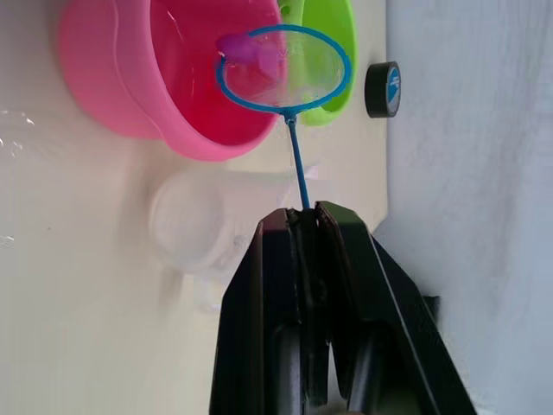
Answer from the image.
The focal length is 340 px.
Query: Where along the depth axis is the surface at (382,101), counting from the camera?
Result: 23.0 inches
Query: Depth reading at the surface at (439,235)?
Result: 32.1 inches
Query: Does the gap between the lens and the pink fish at (243,47) exceed 9.7 inches?
Result: no
